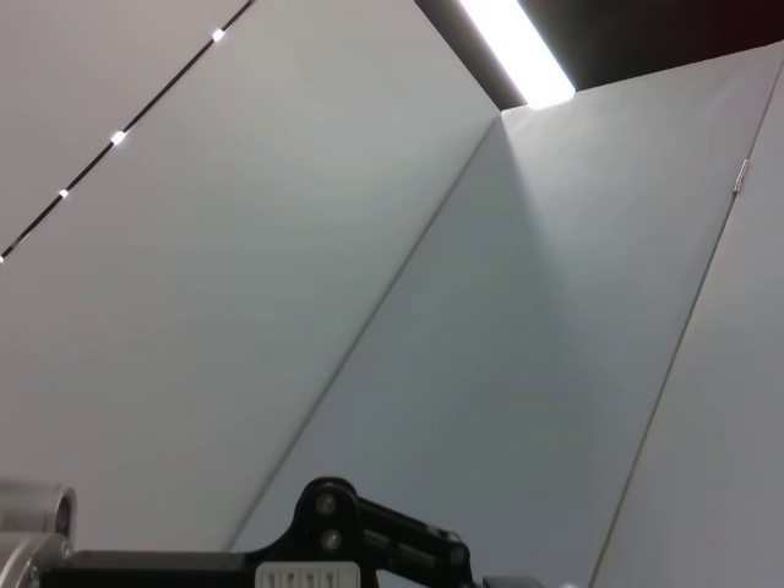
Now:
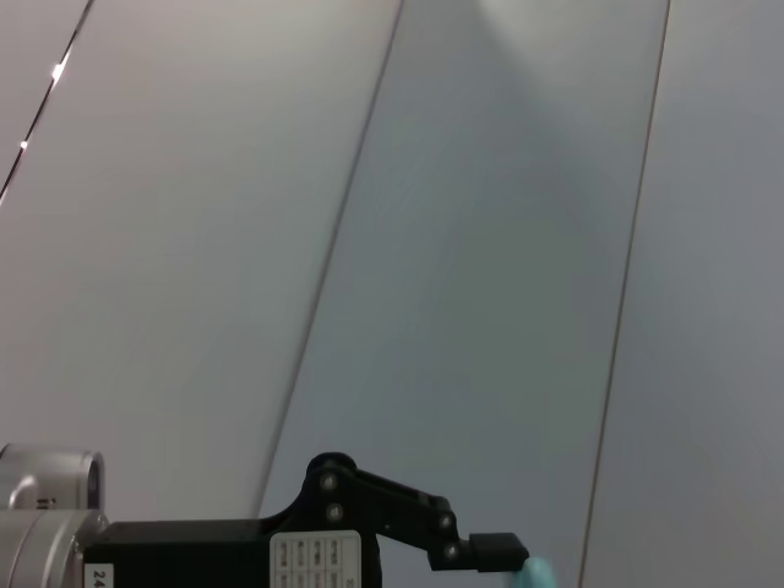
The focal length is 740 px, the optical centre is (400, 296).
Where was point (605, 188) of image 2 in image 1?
[602, 439]
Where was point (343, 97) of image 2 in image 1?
[369, 266]
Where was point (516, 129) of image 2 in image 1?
[526, 346]
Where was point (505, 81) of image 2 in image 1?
[528, 294]
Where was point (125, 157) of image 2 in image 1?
[123, 272]
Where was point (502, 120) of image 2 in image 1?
[515, 333]
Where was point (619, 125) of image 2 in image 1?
[632, 374]
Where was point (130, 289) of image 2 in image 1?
[78, 407]
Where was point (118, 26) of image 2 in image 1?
[161, 147]
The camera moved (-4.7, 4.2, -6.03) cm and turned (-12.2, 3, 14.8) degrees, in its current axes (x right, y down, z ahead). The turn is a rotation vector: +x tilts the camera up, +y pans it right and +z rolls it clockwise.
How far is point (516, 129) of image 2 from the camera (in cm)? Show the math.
Same point in image 1: (526, 346)
Lens distortion: small
Without the rotation = (526, 346) rotated by (12.2, -3, -14.8) degrees = (476, 160)
Disparity in x = 476 - 516 = -40 px
Pixels from centre = 476 - 400 = 76 px
Depth = (focal length · move right - pixels from centre · move ahead) / disparity = (740 · (-4.7) - 76 · (-6.03)) / (-40) = (-3478 - (-458.28)) / (-40) = -3019.72 / (-40) = 75.5 cm
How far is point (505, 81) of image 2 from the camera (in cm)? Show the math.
Same point in image 1: (528, 294)
Lens distortion: small
Without the rotation = (528, 294) rotated by (12.2, -3, -14.8) degrees = (466, 108)
Disparity in x = 466 - 505 = -39 px
Pixels from centre = 466 - 400 = 66 px
Depth = (focal length · move right - pixels from centre · move ahead) / disparity = (740 · (-4.7) - 66 · (-6.03)) / (-39) = (-3478 - (-397.98)) / (-39) = -3080.02 / (-39) = 79.0 cm
